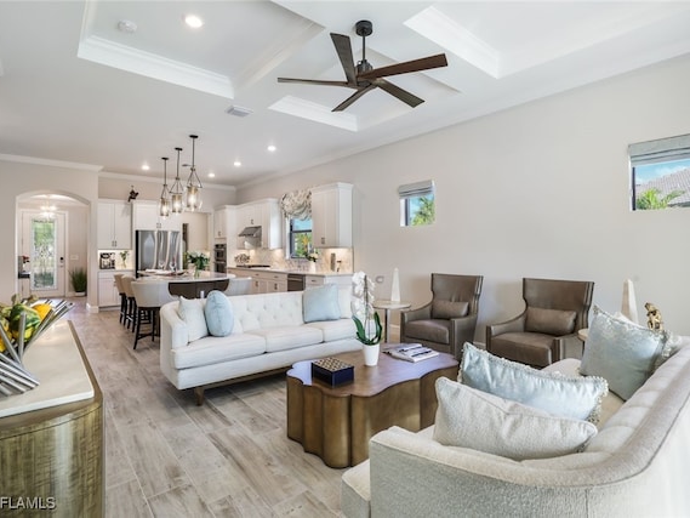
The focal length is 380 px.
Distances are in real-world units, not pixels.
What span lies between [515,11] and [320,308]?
3362mm

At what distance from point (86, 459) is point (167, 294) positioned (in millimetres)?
4599

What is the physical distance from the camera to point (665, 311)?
3.38 meters

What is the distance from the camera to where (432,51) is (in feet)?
11.3

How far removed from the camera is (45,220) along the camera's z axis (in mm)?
11001

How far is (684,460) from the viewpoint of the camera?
1059 mm

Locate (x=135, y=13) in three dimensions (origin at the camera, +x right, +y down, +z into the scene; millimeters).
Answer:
(-1679, -1966, 3156)

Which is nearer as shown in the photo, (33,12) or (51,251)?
(33,12)

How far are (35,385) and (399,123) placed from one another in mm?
5034

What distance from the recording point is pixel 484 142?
4.71m

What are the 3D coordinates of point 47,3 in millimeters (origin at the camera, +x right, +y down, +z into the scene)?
(-2107, -1819, 2820)

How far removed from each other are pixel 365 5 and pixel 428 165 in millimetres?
2846

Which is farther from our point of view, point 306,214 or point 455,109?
point 306,214

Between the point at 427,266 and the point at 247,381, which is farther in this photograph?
the point at 427,266

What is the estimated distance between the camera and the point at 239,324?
3.98 meters

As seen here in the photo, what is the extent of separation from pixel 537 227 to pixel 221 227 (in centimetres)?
773

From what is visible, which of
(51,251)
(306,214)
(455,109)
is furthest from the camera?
(51,251)

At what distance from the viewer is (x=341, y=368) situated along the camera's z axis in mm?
2575

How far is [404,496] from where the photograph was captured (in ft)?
3.57

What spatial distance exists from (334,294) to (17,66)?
376 cm

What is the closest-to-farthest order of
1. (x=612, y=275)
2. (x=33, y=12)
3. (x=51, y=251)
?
1. (x=33, y=12)
2. (x=612, y=275)
3. (x=51, y=251)

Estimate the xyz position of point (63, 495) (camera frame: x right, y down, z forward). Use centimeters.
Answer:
(-76, 64, 107)

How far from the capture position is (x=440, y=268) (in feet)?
17.3
